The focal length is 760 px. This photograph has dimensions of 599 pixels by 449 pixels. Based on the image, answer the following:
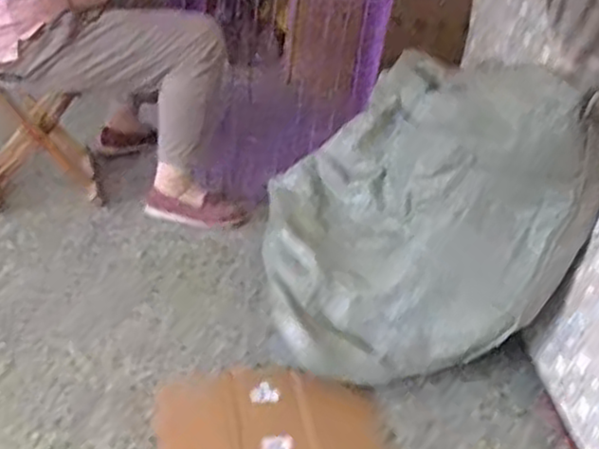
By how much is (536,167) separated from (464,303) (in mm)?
270

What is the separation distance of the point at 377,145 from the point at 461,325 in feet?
1.248

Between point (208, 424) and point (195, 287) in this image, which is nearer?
point (208, 424)

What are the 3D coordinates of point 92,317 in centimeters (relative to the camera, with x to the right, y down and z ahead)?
(-41.4, 18.7, 150.8)

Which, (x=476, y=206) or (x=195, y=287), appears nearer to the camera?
(x=476, y=206)

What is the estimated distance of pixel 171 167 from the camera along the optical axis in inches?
72.28

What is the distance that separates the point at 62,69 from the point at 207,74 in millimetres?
316

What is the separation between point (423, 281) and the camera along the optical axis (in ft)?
4.376

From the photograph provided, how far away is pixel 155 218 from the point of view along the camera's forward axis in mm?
1825

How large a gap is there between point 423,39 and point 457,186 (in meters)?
1.428

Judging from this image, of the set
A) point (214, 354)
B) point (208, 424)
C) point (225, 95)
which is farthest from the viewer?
point (225, 95)

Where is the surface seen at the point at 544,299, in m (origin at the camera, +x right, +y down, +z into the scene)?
(0.414, 0.127, 1.288)

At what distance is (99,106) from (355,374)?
3.016ft

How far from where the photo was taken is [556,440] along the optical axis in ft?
4.422

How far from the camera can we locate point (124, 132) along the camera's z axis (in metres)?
2.093

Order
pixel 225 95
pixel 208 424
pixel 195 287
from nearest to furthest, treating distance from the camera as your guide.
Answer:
pixel 208 424 < pixel 195 287 < pixel 225 95

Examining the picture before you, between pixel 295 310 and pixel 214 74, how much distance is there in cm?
62.3

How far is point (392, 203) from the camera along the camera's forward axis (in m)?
1.399

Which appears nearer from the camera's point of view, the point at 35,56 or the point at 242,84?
the point at 35,56

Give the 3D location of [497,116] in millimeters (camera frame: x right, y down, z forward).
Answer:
(317, -174, 1221)

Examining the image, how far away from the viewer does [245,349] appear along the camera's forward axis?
1441 mm

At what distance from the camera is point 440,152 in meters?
1.336

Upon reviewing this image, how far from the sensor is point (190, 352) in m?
1.427
